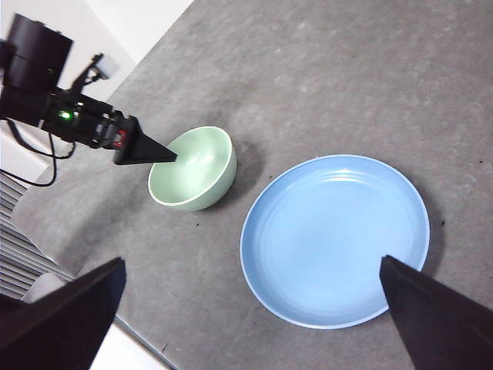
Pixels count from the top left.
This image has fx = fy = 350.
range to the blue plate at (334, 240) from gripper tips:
10.7 in.
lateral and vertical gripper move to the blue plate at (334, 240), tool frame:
Right: 3.5 in, down: 4.8 in.
